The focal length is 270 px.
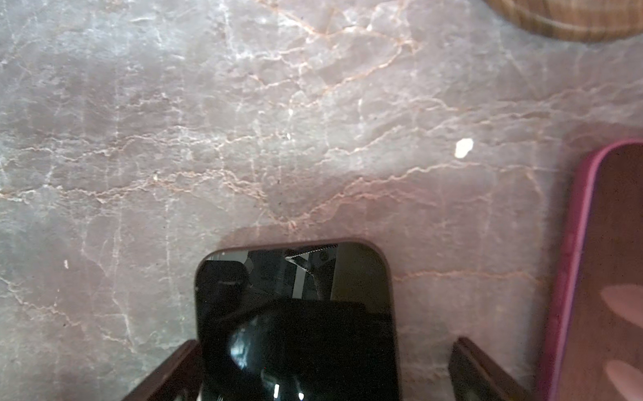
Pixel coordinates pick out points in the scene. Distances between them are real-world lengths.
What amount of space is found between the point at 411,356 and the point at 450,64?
10.2cm

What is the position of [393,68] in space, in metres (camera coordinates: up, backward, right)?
(0.048, -0.107, 0.028)

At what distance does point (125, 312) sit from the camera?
0.115 metres

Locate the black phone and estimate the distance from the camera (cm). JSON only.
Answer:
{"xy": [299, 344], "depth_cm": 9.4}

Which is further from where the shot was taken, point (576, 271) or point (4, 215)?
point (4, 215)

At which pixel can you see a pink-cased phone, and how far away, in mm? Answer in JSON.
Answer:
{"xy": [634, 301], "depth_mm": 83}

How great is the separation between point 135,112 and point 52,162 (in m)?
0.045

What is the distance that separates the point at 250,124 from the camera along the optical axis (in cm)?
11.3

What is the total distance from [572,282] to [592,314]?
0.010 meters

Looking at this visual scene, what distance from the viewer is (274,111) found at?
4.41 inches

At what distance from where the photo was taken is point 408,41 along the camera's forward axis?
0.106 metres

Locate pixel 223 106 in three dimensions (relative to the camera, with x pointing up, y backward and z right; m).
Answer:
(0.037, -0.115, -0.041)

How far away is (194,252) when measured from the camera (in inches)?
4.44

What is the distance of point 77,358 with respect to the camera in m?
0.117

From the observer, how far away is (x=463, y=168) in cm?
10.1

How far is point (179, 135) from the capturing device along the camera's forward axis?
0.117m

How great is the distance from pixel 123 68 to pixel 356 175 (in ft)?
0.371

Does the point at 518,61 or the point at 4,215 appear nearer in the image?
the point at 518,61

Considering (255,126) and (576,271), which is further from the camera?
(255,126)
